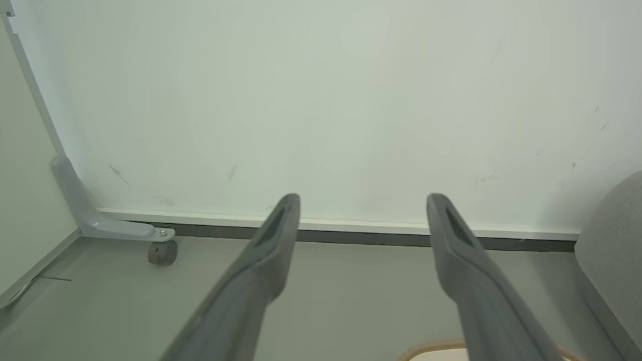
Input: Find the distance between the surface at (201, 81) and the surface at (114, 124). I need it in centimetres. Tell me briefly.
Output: Best guess: 22 cm.
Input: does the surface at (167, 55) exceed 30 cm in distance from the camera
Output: yes
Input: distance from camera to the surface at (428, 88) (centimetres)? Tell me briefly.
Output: The camera is 59 cm from the surface at (428, 88).
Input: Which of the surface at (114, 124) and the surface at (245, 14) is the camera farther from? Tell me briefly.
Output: The surface at (114, 124) is further away.
